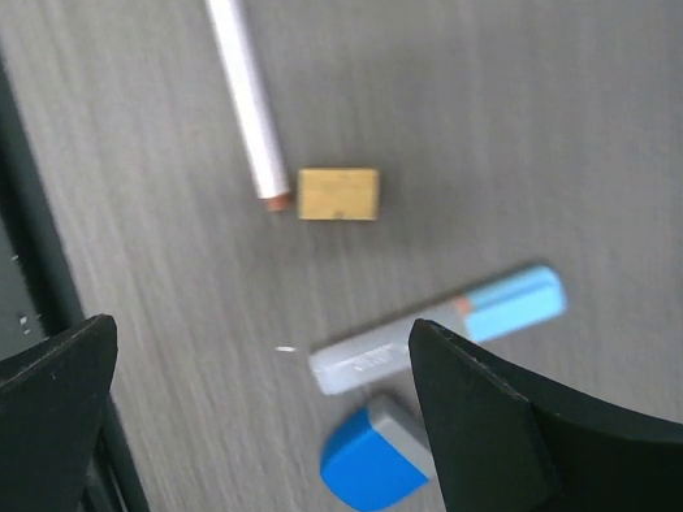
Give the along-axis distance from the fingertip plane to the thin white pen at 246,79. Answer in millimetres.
The thin white pen at 246,79 is 116 millimetres ahead.
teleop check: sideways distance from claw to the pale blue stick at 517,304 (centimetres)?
From here, 11.1 centimetres to the right.
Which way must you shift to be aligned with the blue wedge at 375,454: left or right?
Right, judging by the image.
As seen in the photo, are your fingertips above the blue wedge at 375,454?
Yes.
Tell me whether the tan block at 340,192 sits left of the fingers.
no
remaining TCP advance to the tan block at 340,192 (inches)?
Estimated 3.2 inches.
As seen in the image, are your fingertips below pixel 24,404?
No.
